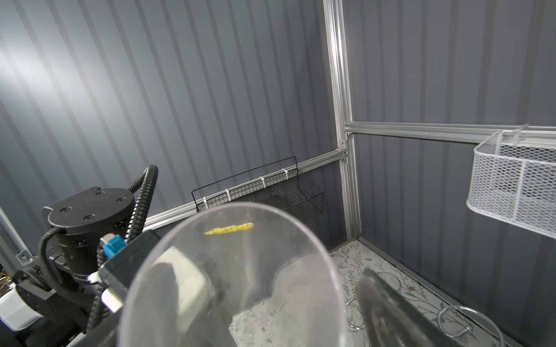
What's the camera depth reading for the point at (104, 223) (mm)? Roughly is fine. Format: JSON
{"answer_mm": 158}
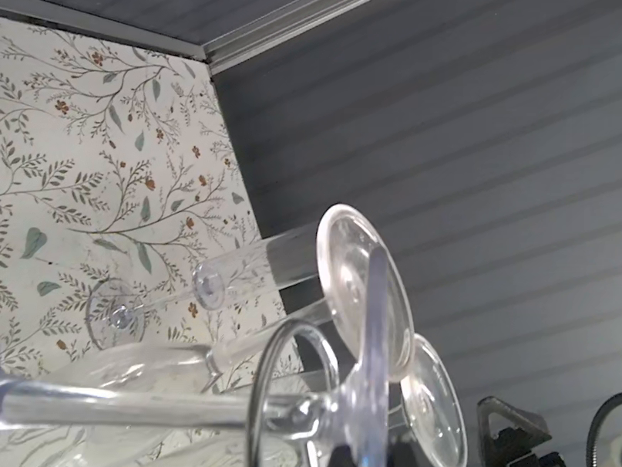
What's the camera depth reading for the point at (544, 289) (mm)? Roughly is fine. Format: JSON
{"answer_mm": 766}
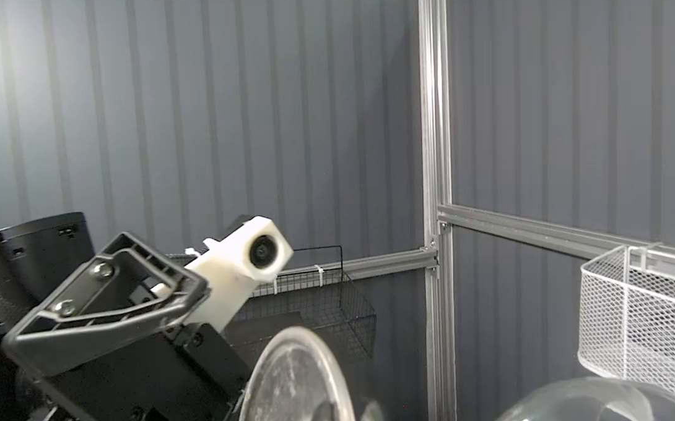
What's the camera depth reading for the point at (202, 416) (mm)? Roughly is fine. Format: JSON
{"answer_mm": 248}
